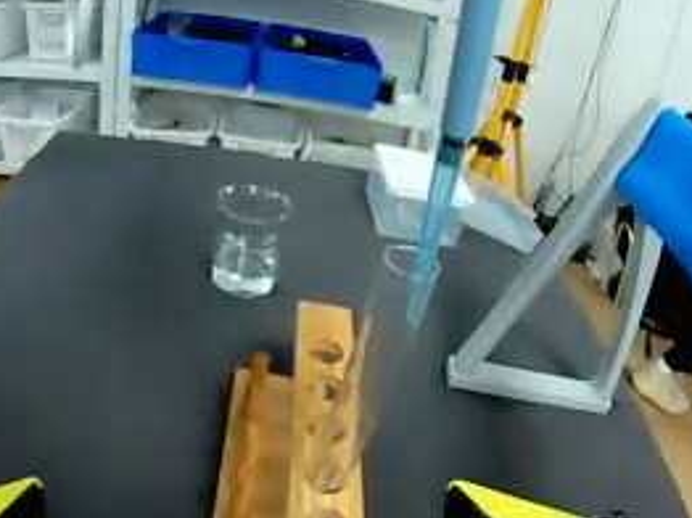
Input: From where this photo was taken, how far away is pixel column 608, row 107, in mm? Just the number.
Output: 2483
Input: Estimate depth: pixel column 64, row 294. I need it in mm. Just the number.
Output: 435
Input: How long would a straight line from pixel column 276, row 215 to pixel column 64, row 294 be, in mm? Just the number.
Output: 199
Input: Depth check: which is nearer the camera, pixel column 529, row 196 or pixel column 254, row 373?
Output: pixel column 254, row 373
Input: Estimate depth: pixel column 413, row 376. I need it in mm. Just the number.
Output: 455
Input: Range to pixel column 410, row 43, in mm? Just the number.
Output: 2327
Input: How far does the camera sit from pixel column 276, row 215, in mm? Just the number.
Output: 488
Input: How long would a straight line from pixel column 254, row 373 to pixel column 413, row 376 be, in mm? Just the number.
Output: 172
